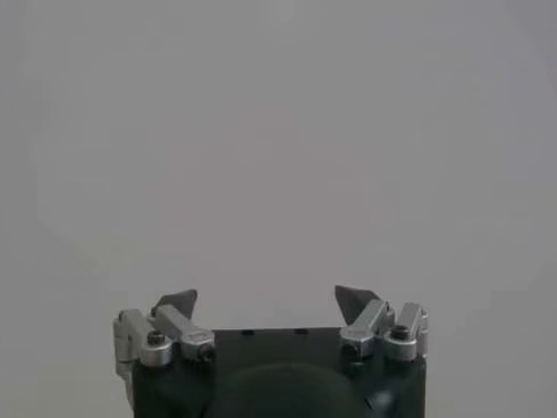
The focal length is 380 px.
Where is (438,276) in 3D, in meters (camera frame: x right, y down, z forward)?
(0.191, 0.081, 0.457)

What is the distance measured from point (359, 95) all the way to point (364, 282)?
0.228 meters

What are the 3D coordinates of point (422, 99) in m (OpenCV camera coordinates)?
(0.179, -0.136, 0.476)

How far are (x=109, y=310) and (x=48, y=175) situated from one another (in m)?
0.173

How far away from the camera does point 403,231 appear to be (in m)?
0.467

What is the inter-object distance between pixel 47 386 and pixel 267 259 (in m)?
0.298

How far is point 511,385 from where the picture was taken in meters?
0.433

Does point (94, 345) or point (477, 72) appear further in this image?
point (477, 72)

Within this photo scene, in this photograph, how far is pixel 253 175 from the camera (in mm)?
451

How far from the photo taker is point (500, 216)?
47.2 centimetres

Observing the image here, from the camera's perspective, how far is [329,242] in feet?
1.510

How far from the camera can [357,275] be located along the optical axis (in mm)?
456

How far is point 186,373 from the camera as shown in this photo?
13.8cm

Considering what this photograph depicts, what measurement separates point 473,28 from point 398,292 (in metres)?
0.338

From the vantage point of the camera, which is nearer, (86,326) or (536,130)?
(86,326)

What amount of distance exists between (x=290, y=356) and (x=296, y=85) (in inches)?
14.83

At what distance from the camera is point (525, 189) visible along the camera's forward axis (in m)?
0.478

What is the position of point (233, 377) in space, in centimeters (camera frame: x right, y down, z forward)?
(-1.6, 6.1, 13.3)

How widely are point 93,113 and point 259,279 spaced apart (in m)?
0.280

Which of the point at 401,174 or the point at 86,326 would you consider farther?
the point at 401,174

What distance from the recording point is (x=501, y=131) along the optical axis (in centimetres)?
48.1
